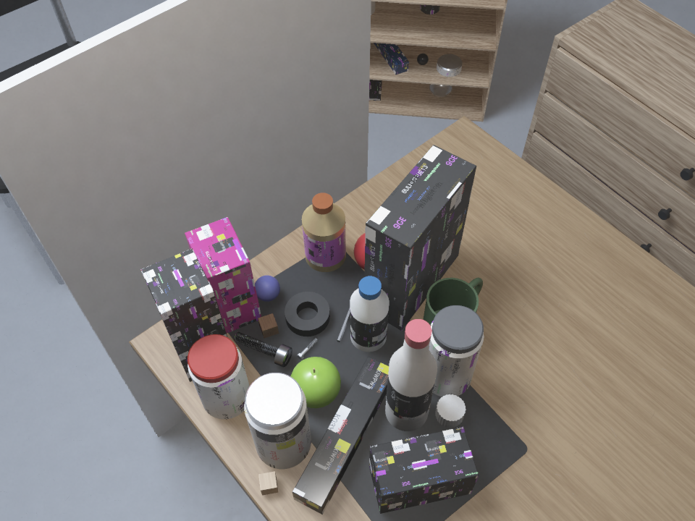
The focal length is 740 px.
The distance from the camera to pixel <299, 58> exceeds that to pixel <334, 437> by 40cm.
Relative to the camera, the bottle near <411, 378> sits at a depth of 89cm.
The distance from the camera to the box near <422, 469> is 90cm.
Between the block near <268, 483> and pixel <477, 93>, the one lying at greater depth is pixel <477, 93>.
